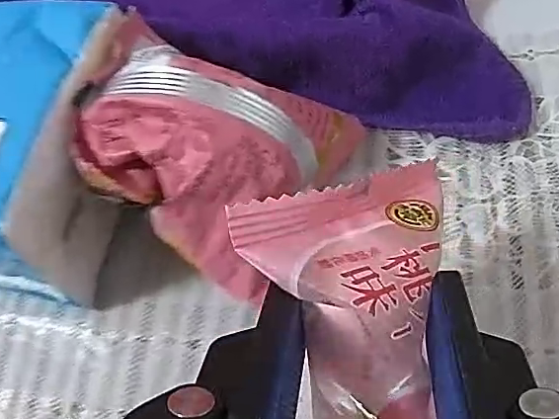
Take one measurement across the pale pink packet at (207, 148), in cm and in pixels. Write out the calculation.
Actual size ≈ 4.8 cm
Edge pixels: (161, 238), (245, 77)
Size in pixels = √((245 − 161)² + (238 − 77)²) = 182 px
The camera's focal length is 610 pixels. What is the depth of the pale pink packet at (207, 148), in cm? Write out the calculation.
Depth = focal length × actual size / size in pixels = 610 × 4.8 / 182 = 16.1 cm
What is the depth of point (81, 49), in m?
0.162
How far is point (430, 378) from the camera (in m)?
0.108
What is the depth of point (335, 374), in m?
0.108
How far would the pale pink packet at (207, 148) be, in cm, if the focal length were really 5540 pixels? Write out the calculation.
Depth = focal length × actual size / size in pixels = 5540 × 4.8 / 182 = 146.1 cm
